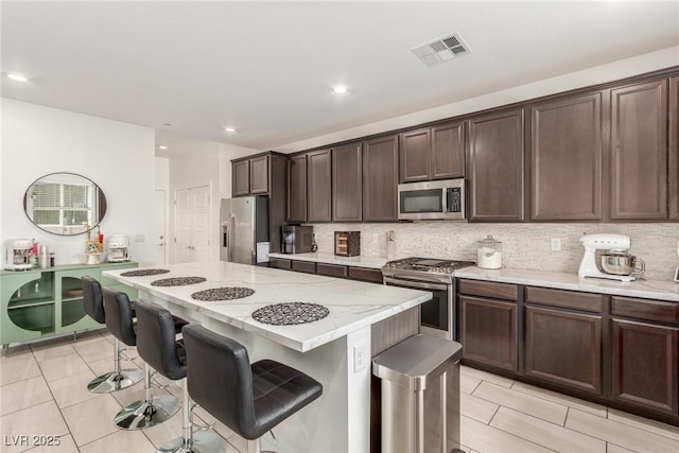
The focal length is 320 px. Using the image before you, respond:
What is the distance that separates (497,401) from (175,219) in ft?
20.4

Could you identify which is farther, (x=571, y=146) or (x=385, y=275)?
(x=385, y=275)

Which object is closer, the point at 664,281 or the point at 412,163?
the point at 664,281

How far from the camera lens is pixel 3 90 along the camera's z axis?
10.6 feet

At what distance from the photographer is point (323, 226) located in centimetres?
497

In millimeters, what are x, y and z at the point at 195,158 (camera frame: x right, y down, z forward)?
(-2634, -1244, 5922)

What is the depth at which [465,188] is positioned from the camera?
319 cm

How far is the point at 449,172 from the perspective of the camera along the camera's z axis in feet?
10.8

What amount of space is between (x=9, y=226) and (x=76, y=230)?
1.90 ft

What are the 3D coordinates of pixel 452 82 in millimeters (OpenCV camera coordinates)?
(1058, -1351, 3025)

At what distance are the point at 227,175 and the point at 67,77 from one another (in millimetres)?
2656

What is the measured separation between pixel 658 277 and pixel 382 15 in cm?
282

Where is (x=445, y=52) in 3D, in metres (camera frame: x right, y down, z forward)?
(0.81, -1.34, 2.49)

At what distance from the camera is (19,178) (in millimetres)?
3535

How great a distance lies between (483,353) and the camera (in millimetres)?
2834

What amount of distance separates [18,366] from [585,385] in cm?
486

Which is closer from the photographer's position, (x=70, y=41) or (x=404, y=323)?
(x=404, y=323)

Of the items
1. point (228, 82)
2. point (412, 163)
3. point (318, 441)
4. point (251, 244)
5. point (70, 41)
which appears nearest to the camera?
point (318, 441)

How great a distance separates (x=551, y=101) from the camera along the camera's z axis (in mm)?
2713

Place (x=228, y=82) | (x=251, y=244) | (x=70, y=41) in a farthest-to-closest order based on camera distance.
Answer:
(x=251, y=244) > (x=228, y=82) > (x=70, y=41)

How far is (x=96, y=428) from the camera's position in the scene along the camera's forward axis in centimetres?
212

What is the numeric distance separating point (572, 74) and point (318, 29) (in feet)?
7.62

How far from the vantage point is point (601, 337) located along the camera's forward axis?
2295mm
